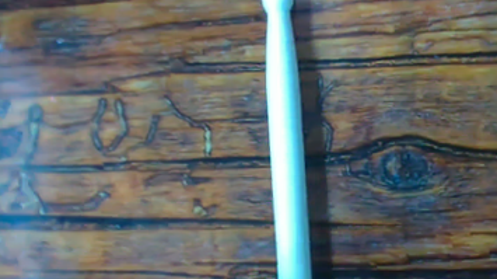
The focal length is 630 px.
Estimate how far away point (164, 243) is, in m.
0.294
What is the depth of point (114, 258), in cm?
29.7
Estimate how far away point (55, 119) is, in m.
0.304
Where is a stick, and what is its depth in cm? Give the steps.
Location: (283, 136)
Edges: (269, 152), (303, 150)
Size in the image = sqrt((303 - 269)^2 + (152 - 150)^2) = 34 px
True size ≈ 1.5 cm
Depth = focal length * true size / size in the image = 630 * 1.5 / 34 = 27.8 cm
